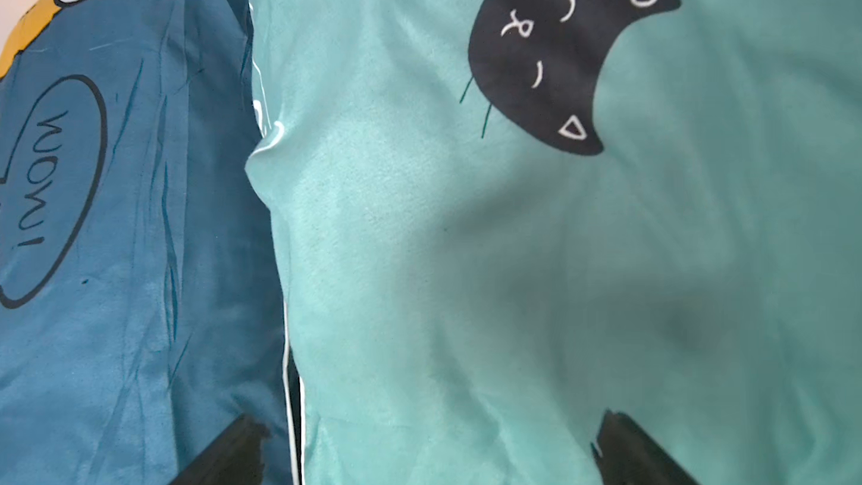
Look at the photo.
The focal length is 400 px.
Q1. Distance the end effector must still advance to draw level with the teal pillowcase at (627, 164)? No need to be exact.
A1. 6 centimetres

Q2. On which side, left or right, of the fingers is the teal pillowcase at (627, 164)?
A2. right

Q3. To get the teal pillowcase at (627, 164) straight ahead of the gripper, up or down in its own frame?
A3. up

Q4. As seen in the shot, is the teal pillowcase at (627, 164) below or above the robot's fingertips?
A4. above

